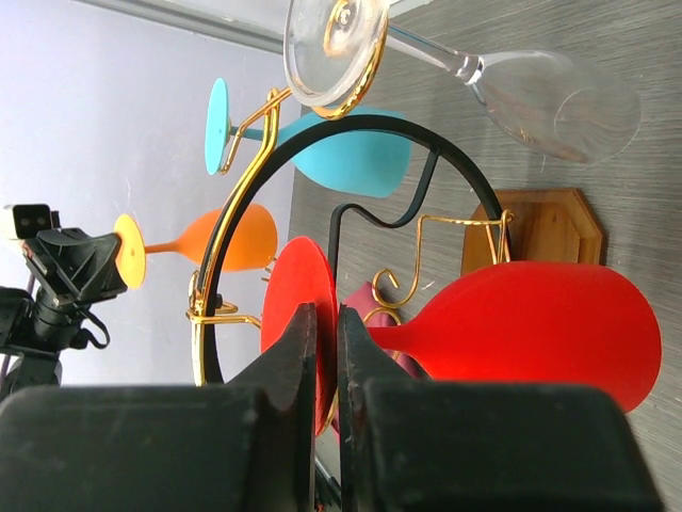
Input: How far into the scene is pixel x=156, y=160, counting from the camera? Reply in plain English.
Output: By my estimate, pixel x=156, y=160 is 0.764 m from the camera.
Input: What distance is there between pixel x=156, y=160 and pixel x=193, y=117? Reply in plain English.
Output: The vector from pixel x=156, y=160 to pixel x=193, y=117 has a length of 0.105 m.
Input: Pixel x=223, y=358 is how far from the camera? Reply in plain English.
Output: Pixel x=223, y=358 has a depth from the camera of 0.929 m.
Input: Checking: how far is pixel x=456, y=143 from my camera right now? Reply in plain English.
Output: The range from the camera to pixel x=456, y=143 is 0.453 m.
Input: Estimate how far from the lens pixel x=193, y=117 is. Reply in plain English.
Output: Along the camera's viewing axis, pixel x=193, y=117 is 0.775 m out.
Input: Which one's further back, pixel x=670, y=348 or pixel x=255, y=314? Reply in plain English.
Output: Of pixel x=670, y=348 and pixel x=255, y=314, the one farther from the camera is pixel x=255, y=314.
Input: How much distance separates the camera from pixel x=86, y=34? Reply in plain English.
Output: By my estimate, pixel x=86, y=34 is 0.668 m from the camera.
